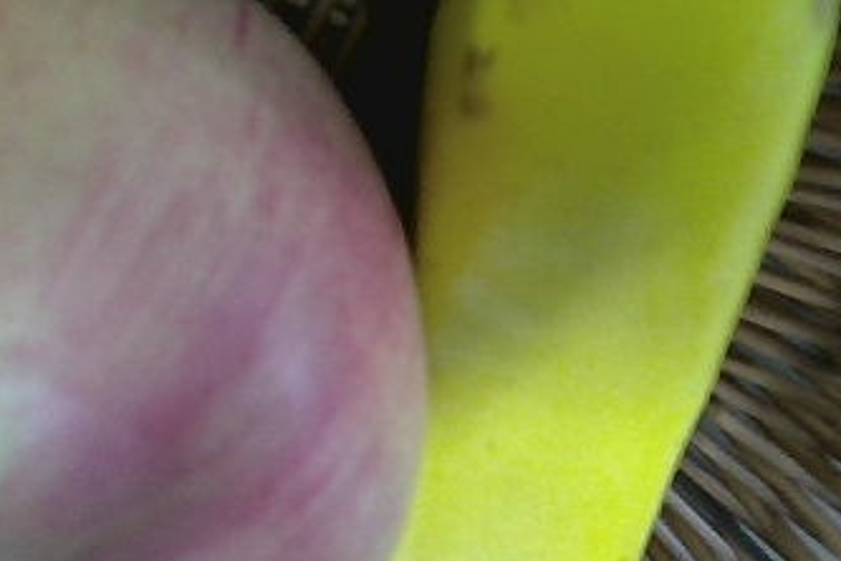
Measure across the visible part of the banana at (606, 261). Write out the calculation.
Actual size ≈ 3.4 cm
Edge pixels: (419, 204), (740, 302)
Size in pixels = √((740 − 419)² + (302 − 204)²) = 336 px
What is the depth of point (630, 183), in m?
0.111
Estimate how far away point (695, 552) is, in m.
0.190
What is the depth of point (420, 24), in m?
0.148
